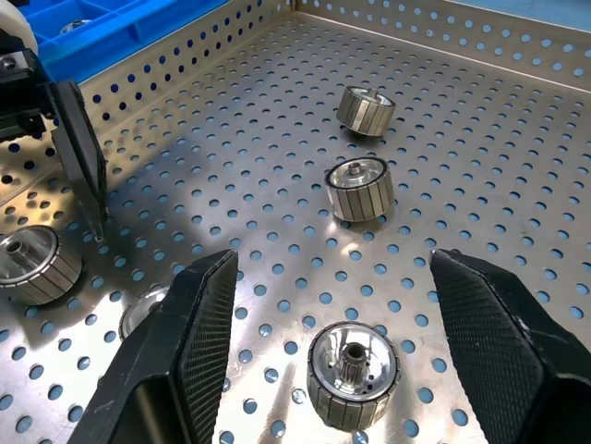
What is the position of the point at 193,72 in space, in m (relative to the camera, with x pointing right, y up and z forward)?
(-0.086, 0.132, 0.315)

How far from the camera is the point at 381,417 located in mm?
151

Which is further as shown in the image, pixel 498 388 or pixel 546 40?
pixel 546 40

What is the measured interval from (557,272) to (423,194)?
3.22 inches

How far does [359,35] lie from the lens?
0.353 meters

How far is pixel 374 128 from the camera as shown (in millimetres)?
243

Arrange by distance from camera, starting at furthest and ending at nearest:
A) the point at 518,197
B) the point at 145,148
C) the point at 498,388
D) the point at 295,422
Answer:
the point at 145,148, the point at 518,197, the point at 295,422, the point at 498,388

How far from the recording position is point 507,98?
28.4 cm

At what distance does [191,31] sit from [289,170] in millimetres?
154

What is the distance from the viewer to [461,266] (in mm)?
86

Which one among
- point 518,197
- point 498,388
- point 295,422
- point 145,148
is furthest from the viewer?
point 145,148

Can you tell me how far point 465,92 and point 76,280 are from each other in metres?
0.309

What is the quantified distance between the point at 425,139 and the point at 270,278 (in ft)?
0.503

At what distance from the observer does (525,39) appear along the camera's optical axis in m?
0.295

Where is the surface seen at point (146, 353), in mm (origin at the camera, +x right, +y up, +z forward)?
(-25, -22, 61)

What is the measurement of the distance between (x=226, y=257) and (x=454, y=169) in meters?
0.197

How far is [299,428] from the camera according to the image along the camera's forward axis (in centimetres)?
15.1

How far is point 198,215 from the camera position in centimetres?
22.4

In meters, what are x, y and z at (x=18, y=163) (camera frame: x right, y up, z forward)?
(-0.175, 0.039, 0.230)

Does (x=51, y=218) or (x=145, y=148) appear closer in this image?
(x=51, y=218)

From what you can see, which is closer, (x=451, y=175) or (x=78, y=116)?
(x=78, y=116)

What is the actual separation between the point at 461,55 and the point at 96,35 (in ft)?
0.974

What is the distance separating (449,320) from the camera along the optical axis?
9.3 centimetres
